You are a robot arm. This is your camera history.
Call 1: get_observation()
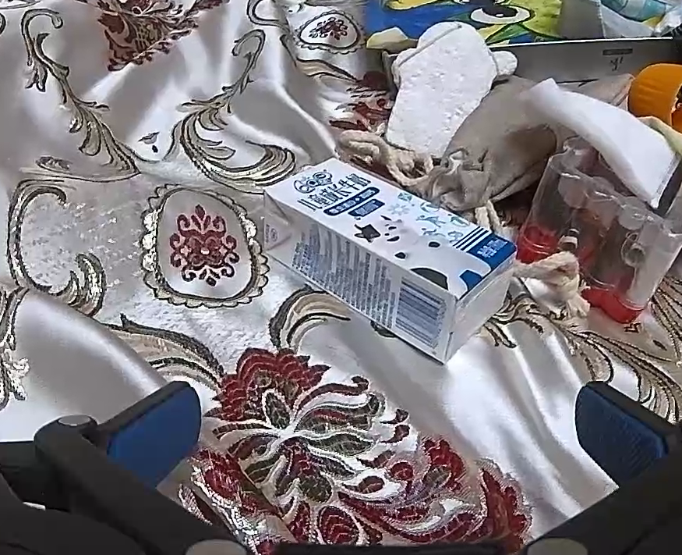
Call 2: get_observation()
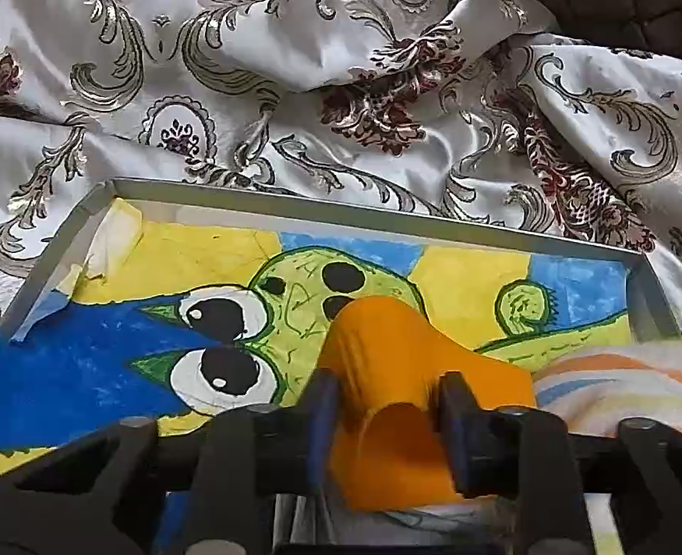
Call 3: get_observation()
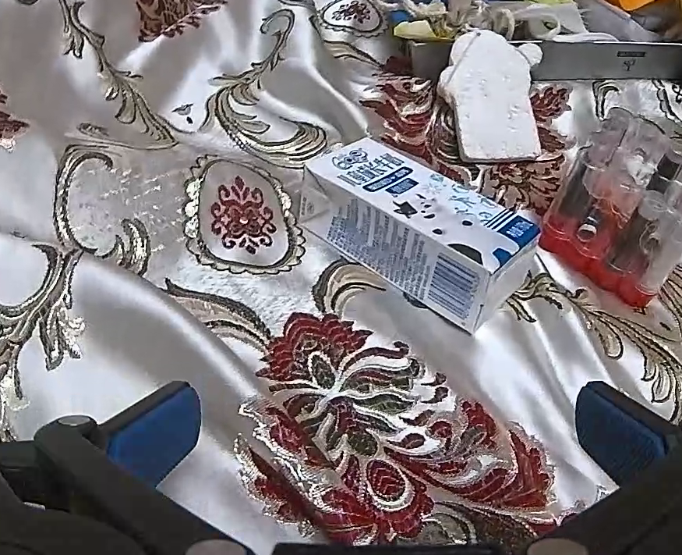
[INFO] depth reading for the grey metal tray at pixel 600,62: 394 millimeters
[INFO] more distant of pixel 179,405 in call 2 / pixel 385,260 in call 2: pixel 385,260 in call 2
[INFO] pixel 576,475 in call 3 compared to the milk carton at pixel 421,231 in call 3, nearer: pixel 576,475 in call 3
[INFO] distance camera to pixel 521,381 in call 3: 248 millimeters
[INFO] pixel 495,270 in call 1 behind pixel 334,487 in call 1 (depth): 50 millimeters
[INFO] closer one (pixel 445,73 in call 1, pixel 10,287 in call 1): pixel 10,287 in call 1
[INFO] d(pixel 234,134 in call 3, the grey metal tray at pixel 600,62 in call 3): 281 millimeters
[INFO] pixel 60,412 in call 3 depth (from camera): 185 millimeters
